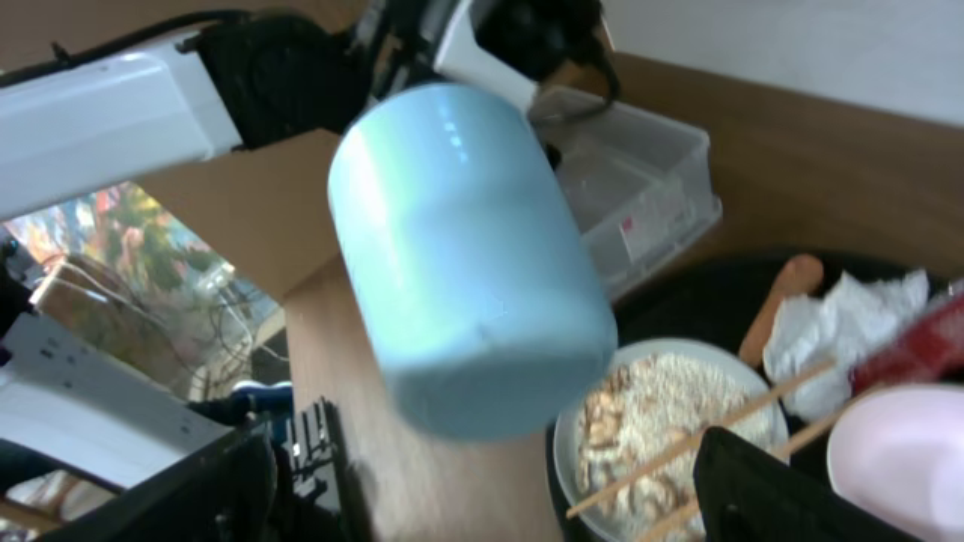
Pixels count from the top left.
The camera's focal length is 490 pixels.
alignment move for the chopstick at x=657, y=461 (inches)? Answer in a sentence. Adjust 5.6 in to the right and 9.2 in down.
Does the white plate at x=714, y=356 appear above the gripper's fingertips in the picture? Yes.
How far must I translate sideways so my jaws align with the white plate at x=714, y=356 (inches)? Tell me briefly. Best guess: 8.1 in to the right.
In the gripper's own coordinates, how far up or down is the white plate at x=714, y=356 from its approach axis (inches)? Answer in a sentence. The gripper's vertical error to the white plate at x=714, y=356, expressed in its own frame, is 6.9 in down.
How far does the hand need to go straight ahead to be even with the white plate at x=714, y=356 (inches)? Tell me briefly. Looks like 11.3 in.
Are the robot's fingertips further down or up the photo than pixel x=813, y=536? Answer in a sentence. In the photo, the robot's fingertips appear further up.
